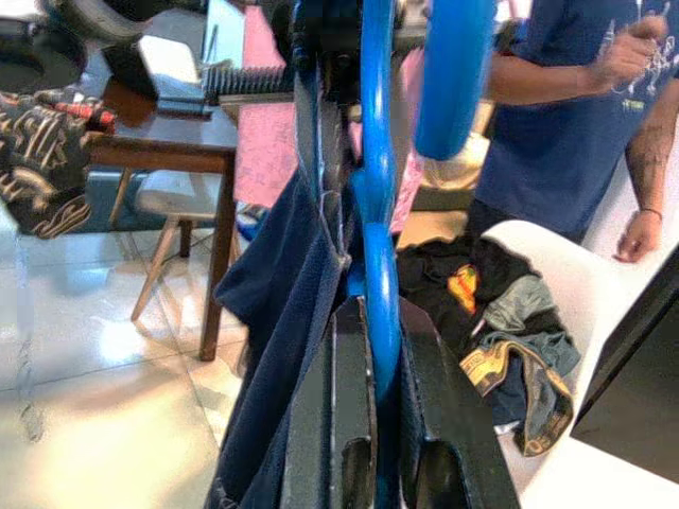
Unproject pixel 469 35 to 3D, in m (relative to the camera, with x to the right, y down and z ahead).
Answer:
(0.022, -0.036, 0.073)

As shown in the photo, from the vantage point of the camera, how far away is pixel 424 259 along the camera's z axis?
0.728 m

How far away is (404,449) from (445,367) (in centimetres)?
1.5

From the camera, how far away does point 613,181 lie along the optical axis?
1.043 metres

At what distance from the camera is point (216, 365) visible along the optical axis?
1210 mm

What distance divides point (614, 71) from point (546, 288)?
41.5 cm

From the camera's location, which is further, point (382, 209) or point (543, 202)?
point (543, 202)

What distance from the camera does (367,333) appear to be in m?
0.082

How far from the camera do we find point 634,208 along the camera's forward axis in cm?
101.4

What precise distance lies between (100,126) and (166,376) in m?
0.668

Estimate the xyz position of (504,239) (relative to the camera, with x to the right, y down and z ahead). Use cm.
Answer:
(30.6, -1.6, 80.1)

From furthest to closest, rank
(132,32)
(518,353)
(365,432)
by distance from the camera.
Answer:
(518,353) > (132,32) > (365,432)

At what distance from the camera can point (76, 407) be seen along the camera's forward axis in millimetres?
1006

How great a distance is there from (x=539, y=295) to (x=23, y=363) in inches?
48.57

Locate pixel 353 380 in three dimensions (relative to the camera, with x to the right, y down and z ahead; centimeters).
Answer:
(0.2, 2.2, 7.2)

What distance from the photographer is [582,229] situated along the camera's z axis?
106.0 cm

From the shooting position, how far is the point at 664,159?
3.091 feet

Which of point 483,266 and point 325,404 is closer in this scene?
point 325,404

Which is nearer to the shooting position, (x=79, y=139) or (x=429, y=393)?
(x=429, y=393)

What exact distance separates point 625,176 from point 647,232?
0.652ft

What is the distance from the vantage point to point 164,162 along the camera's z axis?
869mm

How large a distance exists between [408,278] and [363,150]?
59.7 cm

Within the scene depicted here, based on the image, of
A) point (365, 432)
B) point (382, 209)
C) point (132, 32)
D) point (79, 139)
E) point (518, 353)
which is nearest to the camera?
point (365, 432)
